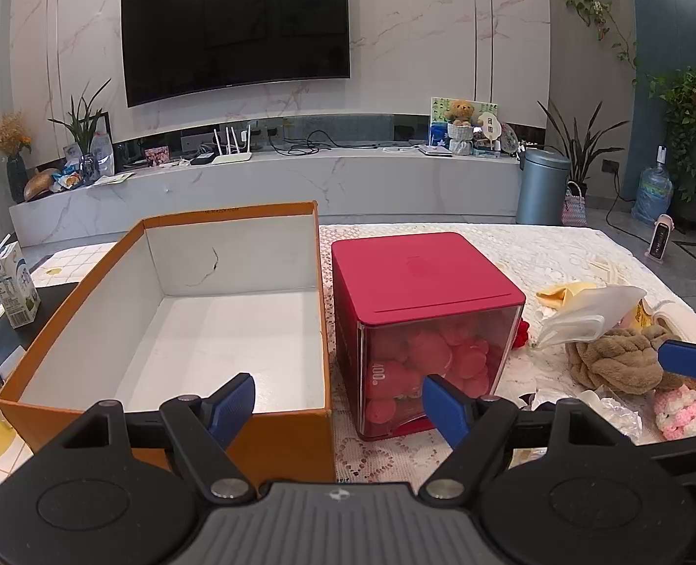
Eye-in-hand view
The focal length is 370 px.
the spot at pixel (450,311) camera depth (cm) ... 22.5
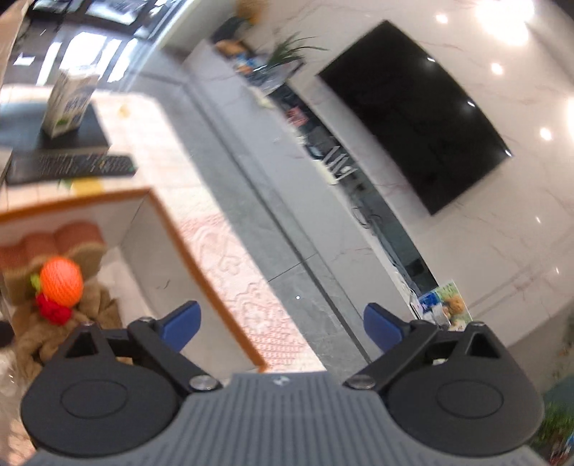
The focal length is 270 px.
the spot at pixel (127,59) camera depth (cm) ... 135.9
